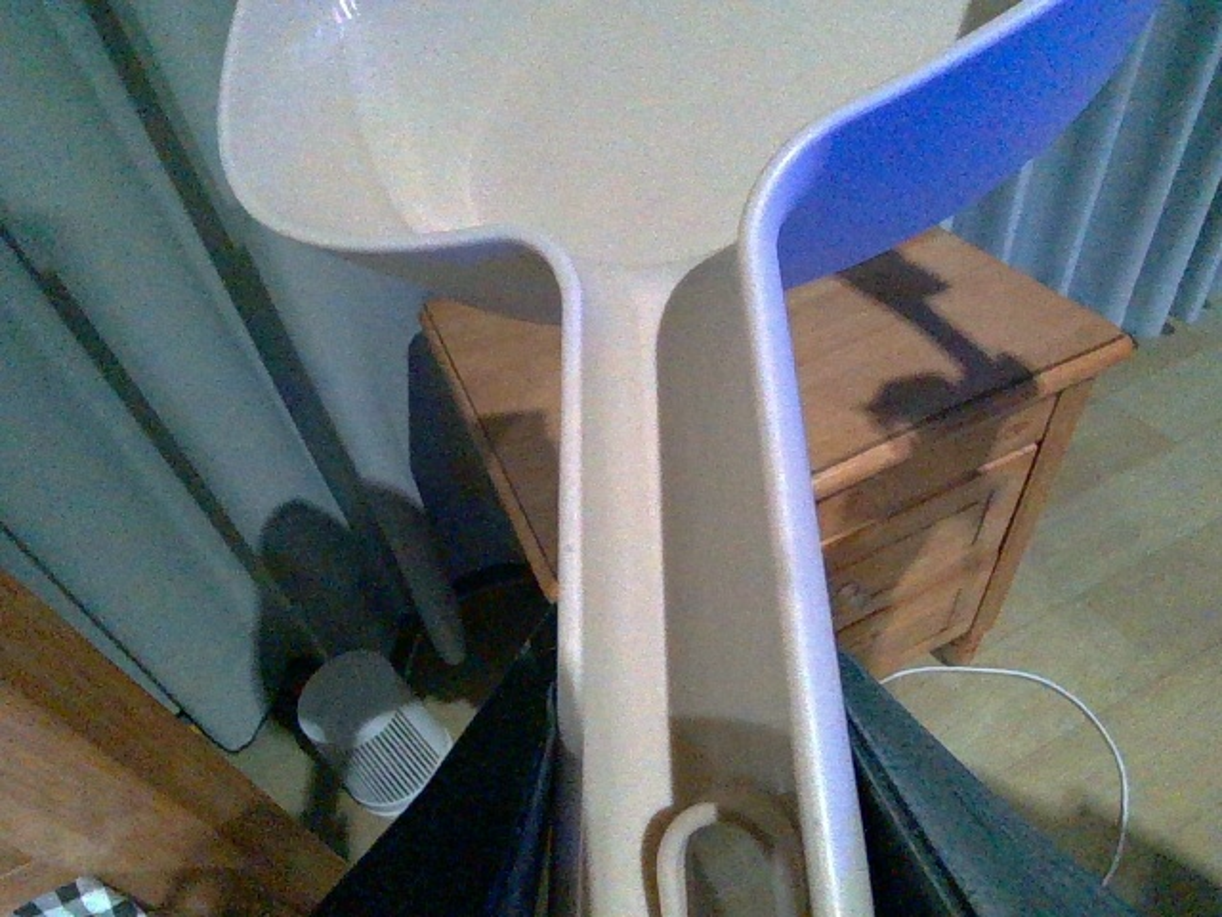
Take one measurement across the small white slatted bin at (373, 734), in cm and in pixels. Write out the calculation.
Real size ≈ 10.7 cm
Opposite edges: (330, 765), (412, 696)
Size in the image = √((412 - 330)² + (765 - 696)²) = 107 px
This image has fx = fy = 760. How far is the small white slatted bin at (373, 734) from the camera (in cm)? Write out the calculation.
Depth = focal length × real size / size in the image = 760 × 10.7 / 107 = 76.0 cm
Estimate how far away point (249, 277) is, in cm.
69.0
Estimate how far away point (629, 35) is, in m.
0.195
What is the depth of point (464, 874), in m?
0.061
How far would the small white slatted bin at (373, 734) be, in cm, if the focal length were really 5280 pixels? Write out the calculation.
Depth = focal length × real size / size in the image = 5280 × 10.7 / 107 = 528.0 cm
